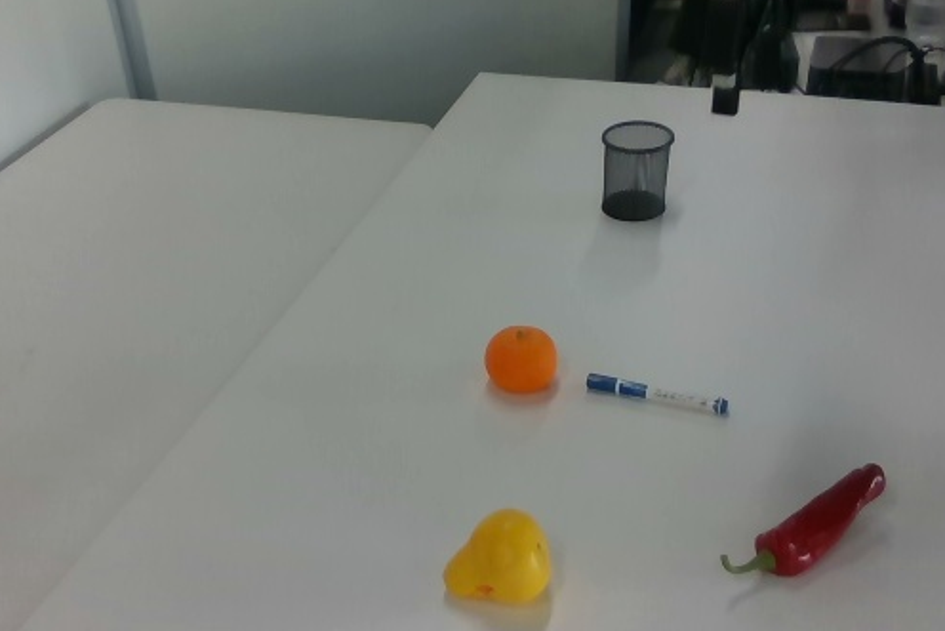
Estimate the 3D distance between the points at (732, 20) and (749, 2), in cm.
3.3
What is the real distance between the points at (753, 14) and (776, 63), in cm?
9.2
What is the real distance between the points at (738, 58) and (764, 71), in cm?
10.4
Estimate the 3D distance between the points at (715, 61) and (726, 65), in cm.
1.0
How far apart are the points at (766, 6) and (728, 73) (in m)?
0.061
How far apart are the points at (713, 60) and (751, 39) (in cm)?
3.8
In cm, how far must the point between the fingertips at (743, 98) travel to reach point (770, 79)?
4.4
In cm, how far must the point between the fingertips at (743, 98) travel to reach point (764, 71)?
4.5
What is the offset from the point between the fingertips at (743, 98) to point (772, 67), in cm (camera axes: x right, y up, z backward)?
3.0, 3.1, -1.7
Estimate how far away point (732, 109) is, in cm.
97.7
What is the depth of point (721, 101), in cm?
97.5
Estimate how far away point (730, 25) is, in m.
0.924
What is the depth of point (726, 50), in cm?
93.2
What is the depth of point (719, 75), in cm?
96.2
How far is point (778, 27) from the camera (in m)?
1.005
